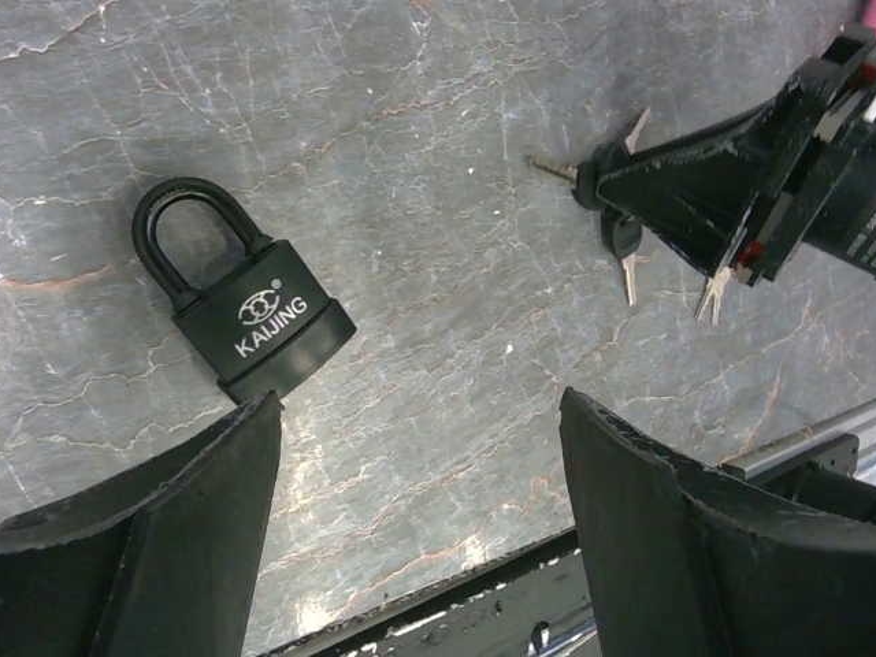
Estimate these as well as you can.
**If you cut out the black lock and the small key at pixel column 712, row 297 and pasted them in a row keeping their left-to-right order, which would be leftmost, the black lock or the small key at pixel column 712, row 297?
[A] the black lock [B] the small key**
A

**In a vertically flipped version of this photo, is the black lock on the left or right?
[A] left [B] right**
A

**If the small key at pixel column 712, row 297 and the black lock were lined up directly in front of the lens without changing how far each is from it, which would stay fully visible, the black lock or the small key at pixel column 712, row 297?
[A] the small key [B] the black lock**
B

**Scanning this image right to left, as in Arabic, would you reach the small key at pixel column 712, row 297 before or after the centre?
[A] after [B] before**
B

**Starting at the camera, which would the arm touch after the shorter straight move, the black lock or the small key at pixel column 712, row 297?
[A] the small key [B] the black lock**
B

